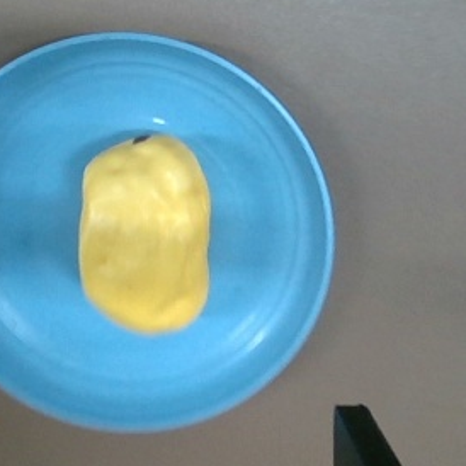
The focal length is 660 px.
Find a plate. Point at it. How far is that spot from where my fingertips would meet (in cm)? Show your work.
Where the fingertips would meet: pixel (141, 420), depth ≈ 16.4 cm
Plate: pixel (0, 194), depth ≈ 32.2 cm
Ahead = object depth − fingertip depth = 32.2 − 16.4 = 15.8 cm
Right of the fingertips ≈ -7.9 cm
Down from the fingertips ≈ -5.3 cm
Straight-line distance = √(ahead² + right² + down²) = √(15.8² + (-7.9)² + (-5.3)²) = 18.4 cm
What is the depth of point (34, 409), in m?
0.333
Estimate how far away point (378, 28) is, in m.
0.303
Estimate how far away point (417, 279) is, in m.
0.330
